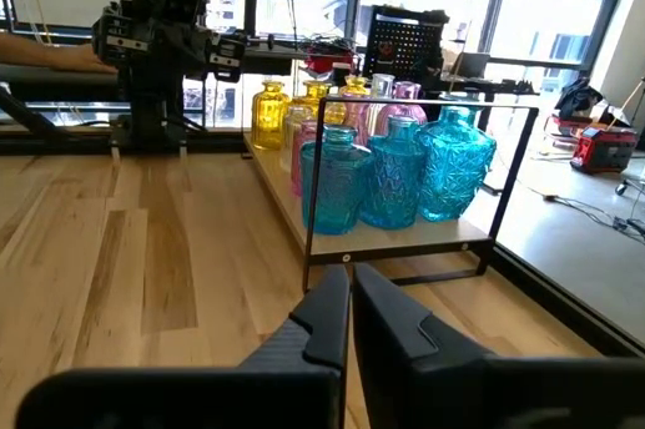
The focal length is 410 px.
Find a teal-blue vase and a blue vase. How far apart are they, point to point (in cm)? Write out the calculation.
Teal-blue vase: pixel (459, 149), depth ≈ 39.3 cm
Blue vase: pixel (396, 180), depth ≈ 39.6 cm
Difference across the image ≈ 6.8 cm
Depth difference = 39.6 − 39.3 = 0.3 cm
Distance = √(difference across the image² + depth difference²) = √(6.8² + 0.3²) = 6.8 cm
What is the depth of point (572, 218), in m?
2.887
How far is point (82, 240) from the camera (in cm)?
42.8
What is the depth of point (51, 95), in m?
1.001
